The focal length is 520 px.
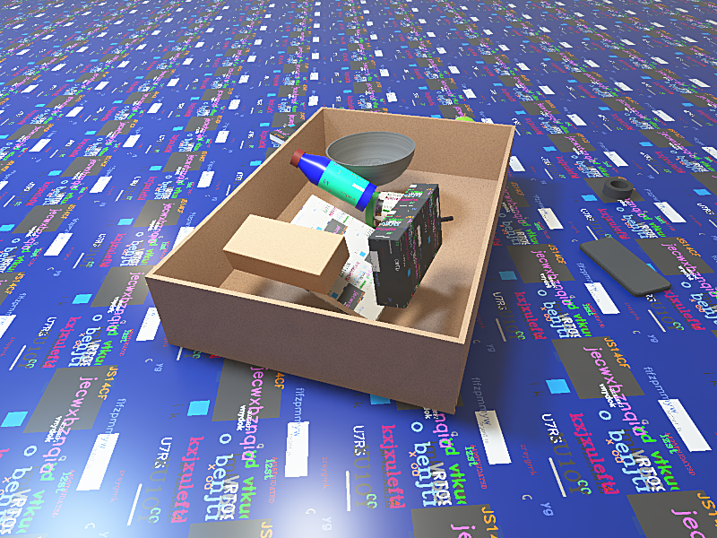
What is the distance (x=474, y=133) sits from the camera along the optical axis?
40.02 inches

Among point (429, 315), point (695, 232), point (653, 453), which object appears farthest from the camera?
point (695, 232)

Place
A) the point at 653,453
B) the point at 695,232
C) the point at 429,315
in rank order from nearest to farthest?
the point at 653,453 < the point at 429,315 < the point at 695,232

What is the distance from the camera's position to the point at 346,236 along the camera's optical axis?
0.749 metres

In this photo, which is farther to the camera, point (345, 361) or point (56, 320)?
point (56, 320)

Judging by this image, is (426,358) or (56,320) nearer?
(426,358)

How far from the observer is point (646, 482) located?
0.542 m

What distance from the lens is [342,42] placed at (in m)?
1.947

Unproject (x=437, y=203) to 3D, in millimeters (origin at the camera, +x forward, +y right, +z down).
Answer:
(716, 110, -91)

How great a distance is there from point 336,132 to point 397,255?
23.53 inches

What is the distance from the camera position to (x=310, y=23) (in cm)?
220.0

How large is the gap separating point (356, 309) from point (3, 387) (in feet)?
1.534

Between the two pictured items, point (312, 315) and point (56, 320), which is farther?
point (56, 320)

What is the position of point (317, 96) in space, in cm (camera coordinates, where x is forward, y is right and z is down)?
(149.3, -11.8, -49.8)

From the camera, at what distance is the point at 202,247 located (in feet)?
2.455

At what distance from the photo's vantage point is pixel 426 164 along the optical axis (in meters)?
1.090

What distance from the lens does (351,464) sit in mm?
569

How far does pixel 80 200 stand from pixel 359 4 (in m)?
1.921

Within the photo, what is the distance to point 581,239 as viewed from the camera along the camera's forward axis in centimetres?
89.3

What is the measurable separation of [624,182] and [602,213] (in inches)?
4.28

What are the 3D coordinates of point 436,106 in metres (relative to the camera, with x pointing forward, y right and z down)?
(1.406, 0.213, -0.442)

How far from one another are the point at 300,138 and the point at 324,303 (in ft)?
1.274

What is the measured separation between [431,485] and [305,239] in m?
0.332
